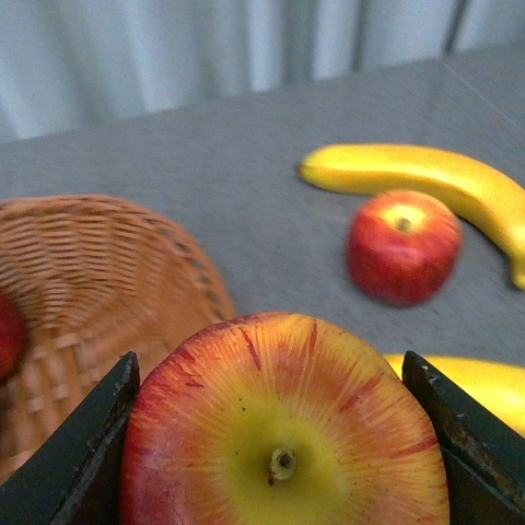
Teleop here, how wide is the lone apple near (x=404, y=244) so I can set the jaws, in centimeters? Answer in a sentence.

The lone apple near (x=404, y=244) is roughly 6.5 centimeters across.

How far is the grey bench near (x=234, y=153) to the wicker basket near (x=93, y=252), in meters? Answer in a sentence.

The straight-line distance between the grey bench near (x=234, y=153) and the wicker basket near (x=93, y=252) is 0.188 meters.

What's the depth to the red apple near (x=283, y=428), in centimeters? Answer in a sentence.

Relative to the camera, the red apple near (x=283, y=428) sits at a depth of 7.6 centimeters.

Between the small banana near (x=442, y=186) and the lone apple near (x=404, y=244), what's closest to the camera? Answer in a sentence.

Out of the small banana near (x=442, y=186) and the lone apple near (x=404, y=244), closest to the camera is the lone apple.

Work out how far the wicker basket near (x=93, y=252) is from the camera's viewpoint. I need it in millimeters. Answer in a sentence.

The wicker basket near (x=93, y=252) sits 296 millimeters from the camera.

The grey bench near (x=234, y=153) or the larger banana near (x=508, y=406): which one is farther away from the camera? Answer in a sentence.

Of the pair the grey bench near (x=234, y=153) and the larger banana near (x=508, y=406), the one farther out is the grey bench.

